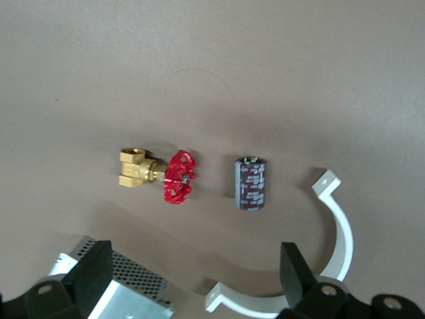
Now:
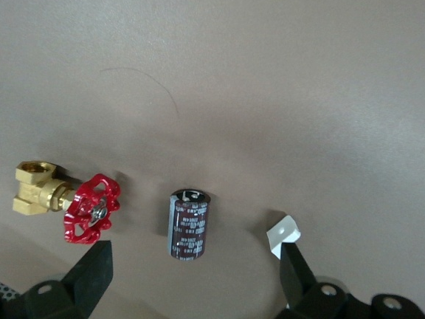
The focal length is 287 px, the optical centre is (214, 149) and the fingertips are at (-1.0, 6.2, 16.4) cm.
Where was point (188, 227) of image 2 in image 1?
[252, 183]
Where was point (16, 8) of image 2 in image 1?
[110, 36]
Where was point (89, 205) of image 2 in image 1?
[179, 171]
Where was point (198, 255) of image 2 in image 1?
[261, 205]
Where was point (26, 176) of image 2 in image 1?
[128, 157]
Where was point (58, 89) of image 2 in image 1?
[142, 91]
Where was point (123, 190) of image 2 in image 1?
[196, 163]
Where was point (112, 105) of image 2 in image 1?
[183, 98]
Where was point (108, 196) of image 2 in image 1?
[189, 166]
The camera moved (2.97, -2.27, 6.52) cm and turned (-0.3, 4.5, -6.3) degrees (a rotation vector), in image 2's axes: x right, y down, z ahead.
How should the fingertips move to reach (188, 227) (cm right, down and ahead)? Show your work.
Same point in image 1: (252, 183)
Lens distortion: small
With the camera's turn undone = (252, 183) rotated by (0.3, -4.5, 6.3) degrees = (225, 184)
Disparity in y = 184 - 227 = -43 px
Pixels from centre = 184 - 149 = 35 px
Depth = (focal length * move down - pixels from centre * move ahead) / disparity = (287 * (-2.27) - 35 * 6.52) / (-43) = (-651.49 - 228.2) / (-43) = -879.69 / (-43) = 20.5 cm
Right of the camera = (x - centre x) * depth / focal length = (188 - 214) * 20.5 / 287 = -1.9 cm
Down from the camera = (y - centre y) * depth / focal length = (227 - 149) * 20.5 / 287 = 5.6 cm
Offset = (right, down, depth) - fingertips = (-1.9, 5.6, 20.5) - (-1.0, 6.2, 16.4) = (-0.9, -0.6, 4.1) cm
Between the fingers? no
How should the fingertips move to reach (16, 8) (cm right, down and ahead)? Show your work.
Same point in image 1: (110, 36)
Lens distortion: small
With the camera's turn undone = (110, 36) rotated by (0.3, -4.5, 6.3) degrees = (97, 18)
Disparity in x = 97 - 16 = 81 px
Pixels from centre = 97 - 214 = -117 px
Depth = (focal length * move right - pixels from centre * move ahead) / disparity = (287 * 2.97 - (-117) * 6.52) / 81 = (852.39 - (-762.84)) / 81 = 1615.23 / 81 = 19.9 cm
Right of the camera = (x - centre x) * depth / focal length = (16 - 214) * 19.9 / 287 = -13.7 cm
Down from the camera = (y - centre y) * depth / focal length = (8 - 149) * 19.9 / 287 = -9.8 cm
Offset = (right, down, depth) - fingertips = (-13.7, -9.8, 19.9) - (-1.0, 6.2, 16.4) = (-12.7, -16.0, 3.5) cm
Between the fingers? no
